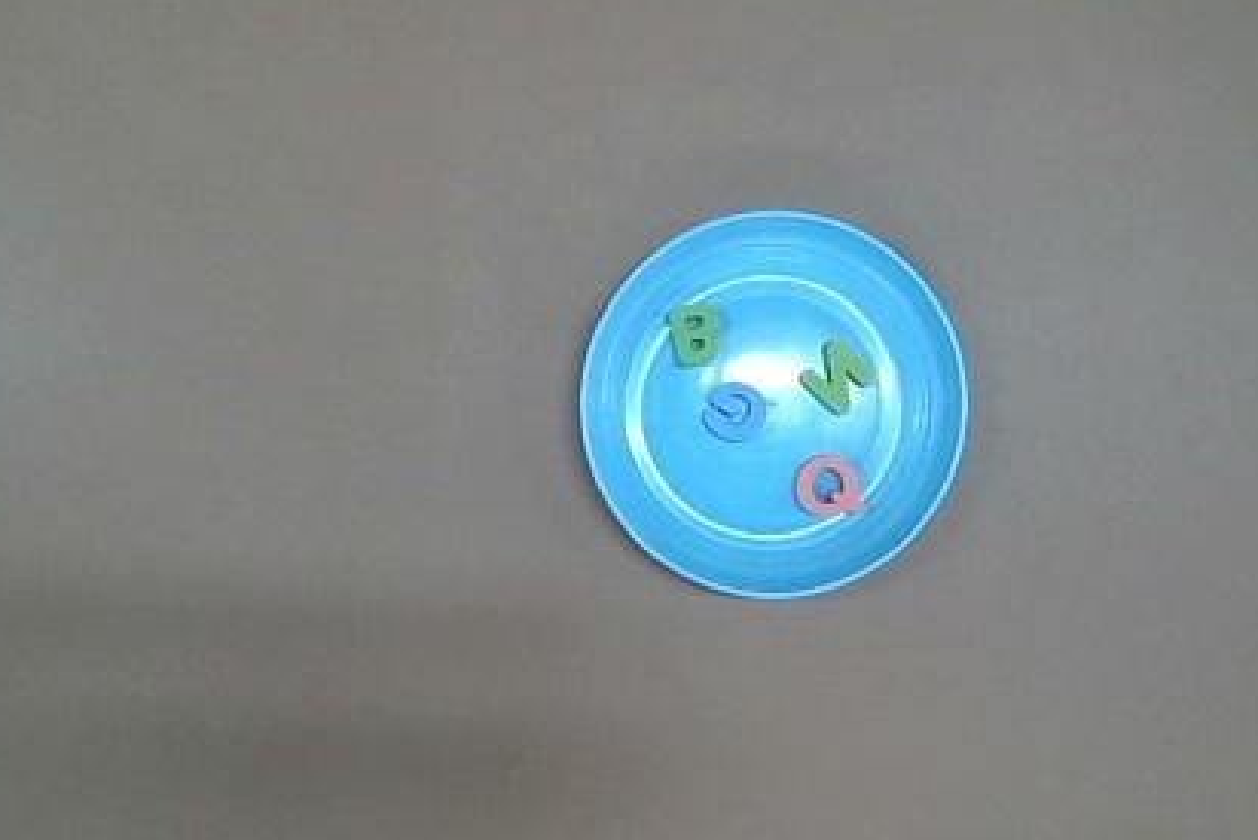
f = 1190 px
How wide is the blue plate near (777,386) from the gripper's point of view?
1. 0.20 metres
2. 0.76 metres
3. 0.39 metres
1. 0.20 metres
Estimate how far from the lens the blue plate near (777,386) is.
1. 0.62 metres
2. 0.43 metres
3. 1.29 metres
4. 0.89 metres
1. 0.62 metres
